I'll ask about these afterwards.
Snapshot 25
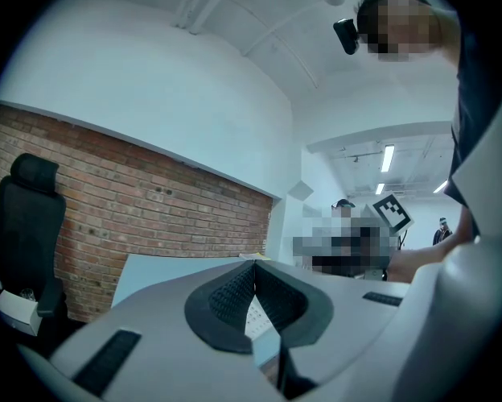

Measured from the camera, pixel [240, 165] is 0.983 meters away.
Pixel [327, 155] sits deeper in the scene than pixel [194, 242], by 1.914 meters.
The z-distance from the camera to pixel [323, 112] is 1.278 meters.
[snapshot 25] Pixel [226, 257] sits 1.023 meters from the camera.
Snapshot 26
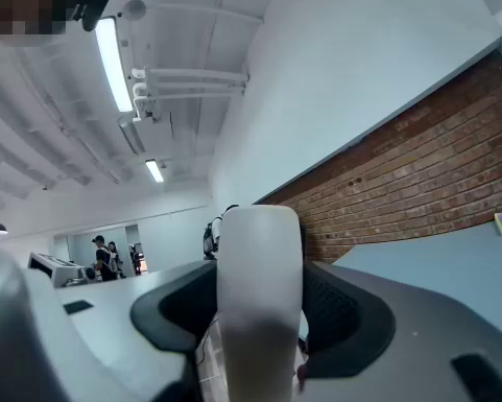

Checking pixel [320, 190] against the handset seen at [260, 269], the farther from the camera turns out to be pixel [320, 190].
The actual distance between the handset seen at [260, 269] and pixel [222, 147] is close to 3.197 meters.
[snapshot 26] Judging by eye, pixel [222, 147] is 3.035 meters from the camera.
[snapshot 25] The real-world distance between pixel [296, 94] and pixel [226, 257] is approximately 2.538 meters.
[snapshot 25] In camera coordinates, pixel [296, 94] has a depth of 1.552 meters.
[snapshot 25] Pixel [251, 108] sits 1.064 meters from the camera.
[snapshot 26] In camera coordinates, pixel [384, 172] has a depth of 0.741 meters.
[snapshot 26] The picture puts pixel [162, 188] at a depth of 4.427 meters.
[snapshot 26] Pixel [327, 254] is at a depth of 1.324 meters.
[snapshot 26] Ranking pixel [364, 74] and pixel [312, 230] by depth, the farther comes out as pixel [312, 230].
